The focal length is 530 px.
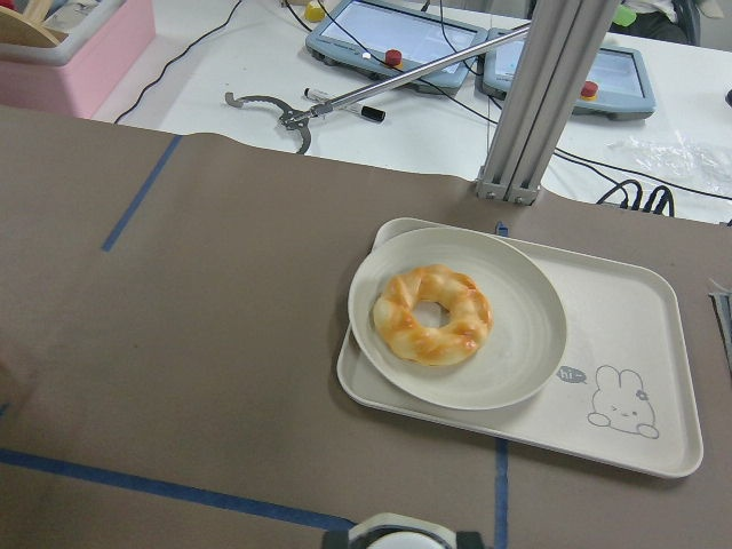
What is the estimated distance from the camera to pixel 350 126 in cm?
85.4

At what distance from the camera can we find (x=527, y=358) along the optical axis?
18.60 inches

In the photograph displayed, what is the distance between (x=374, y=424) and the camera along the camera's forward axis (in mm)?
431

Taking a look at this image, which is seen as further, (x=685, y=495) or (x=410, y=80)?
(x=410, y=80)

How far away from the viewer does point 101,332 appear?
1.529 ft

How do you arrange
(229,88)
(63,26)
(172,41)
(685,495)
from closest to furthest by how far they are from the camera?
(685,495)
(63,26)
(229,88)
(172,41)

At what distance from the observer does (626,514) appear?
1.321 ft

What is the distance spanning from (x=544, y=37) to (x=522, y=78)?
0.042 m

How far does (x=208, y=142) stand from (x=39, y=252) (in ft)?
0.740

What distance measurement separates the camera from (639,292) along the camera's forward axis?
1.776 ft

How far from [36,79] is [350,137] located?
0.450 m

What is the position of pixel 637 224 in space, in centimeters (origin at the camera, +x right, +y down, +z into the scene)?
(31.0, -6.1, 60.9)

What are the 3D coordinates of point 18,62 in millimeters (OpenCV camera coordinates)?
(-471, -292, 717)

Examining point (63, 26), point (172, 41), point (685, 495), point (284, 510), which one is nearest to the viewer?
point (284, 510)

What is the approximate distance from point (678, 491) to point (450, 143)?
0.585 meters

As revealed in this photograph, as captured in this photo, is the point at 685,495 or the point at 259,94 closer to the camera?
the point at 685,495

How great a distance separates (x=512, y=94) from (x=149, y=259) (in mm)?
388

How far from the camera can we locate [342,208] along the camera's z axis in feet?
1.924

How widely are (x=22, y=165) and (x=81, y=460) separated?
37.0 cm

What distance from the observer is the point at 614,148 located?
0.869 metres

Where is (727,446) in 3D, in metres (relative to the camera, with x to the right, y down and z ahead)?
(0.303, 0.142, 0.444)

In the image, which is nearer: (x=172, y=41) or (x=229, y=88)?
(x=229, y=88)

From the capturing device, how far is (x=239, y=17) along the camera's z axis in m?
1.049
